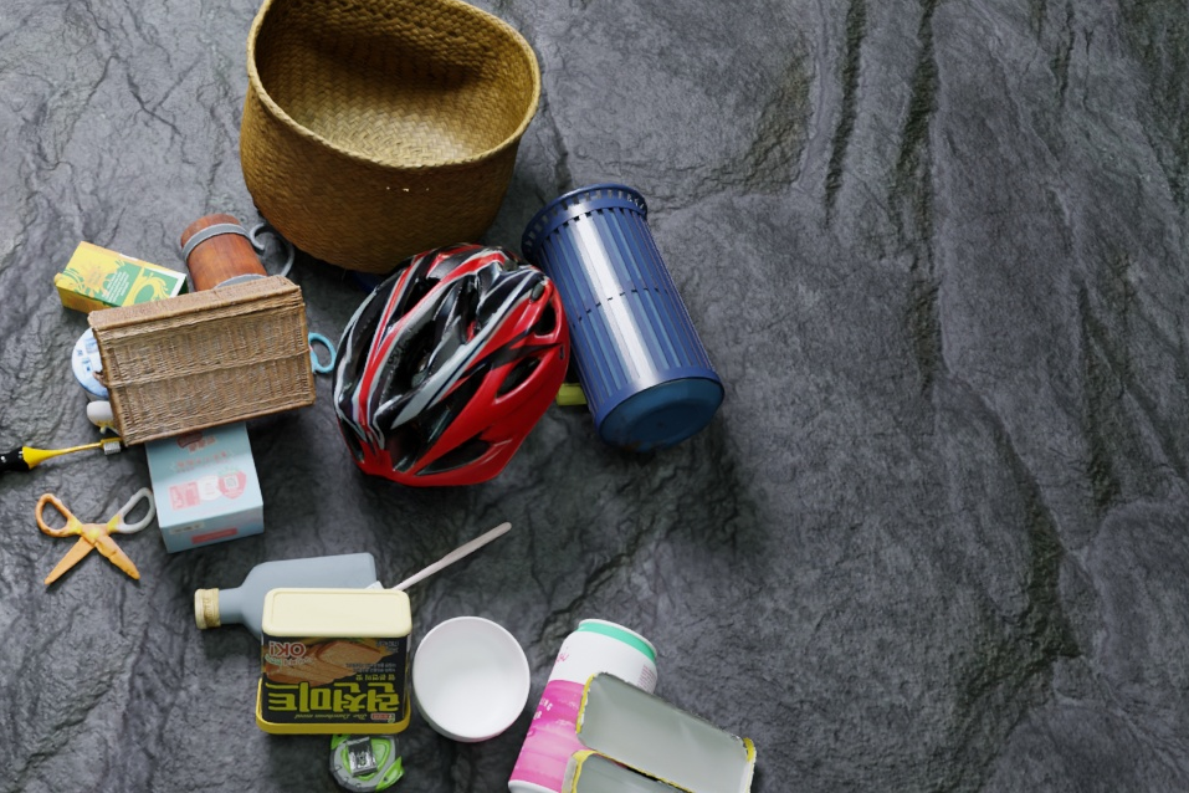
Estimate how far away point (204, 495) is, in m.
1.02
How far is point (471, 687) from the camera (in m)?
0.98
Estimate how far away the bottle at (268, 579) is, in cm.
103.1
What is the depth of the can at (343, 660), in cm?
97.3
